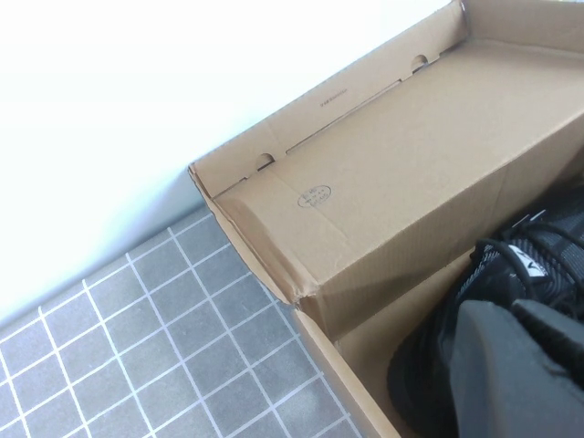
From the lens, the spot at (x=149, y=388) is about 19.6 inches away.
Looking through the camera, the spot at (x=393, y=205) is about 16.3 inches away.
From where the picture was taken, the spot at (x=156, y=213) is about 22.3 inches away.
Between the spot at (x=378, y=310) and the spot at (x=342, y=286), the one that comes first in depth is the spot at (x=342, y=286).
